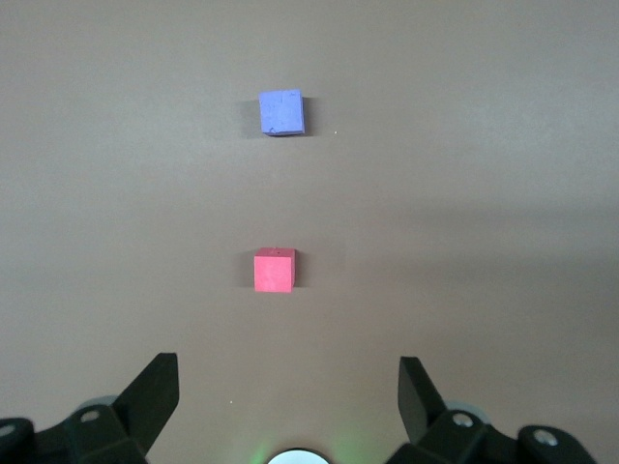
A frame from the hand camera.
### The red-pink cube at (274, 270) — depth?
About 59.9 cm.

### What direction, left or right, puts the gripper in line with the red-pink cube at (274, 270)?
The red-pink cube at (274, 270)? left.

